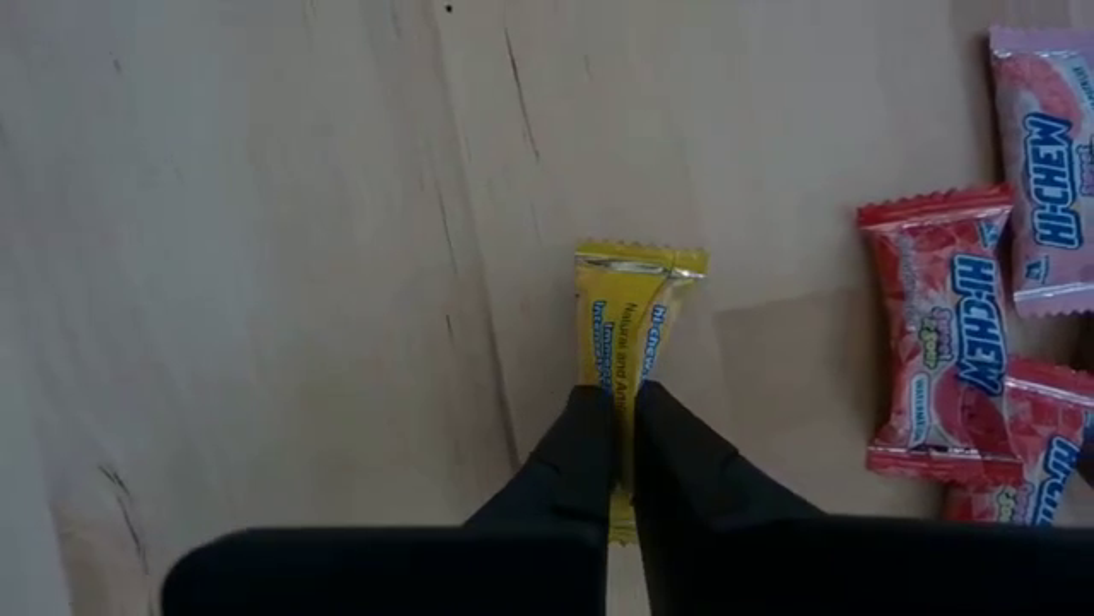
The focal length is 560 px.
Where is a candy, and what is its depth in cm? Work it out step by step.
Pixel: (932, 231)
Edge pixels: (934, 194), (944, 480)
Span in pixels = √((944 − 934)² + (480 − 194)²) = 286 px
Actual span ≈ 6.0 cm
Distance from the camera = focal length × actual span / span in pixels = 560 × 6.0 / 286 = 11.7 cm
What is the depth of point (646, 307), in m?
0.101
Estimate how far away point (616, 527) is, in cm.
9.9
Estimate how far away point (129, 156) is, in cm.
10.9
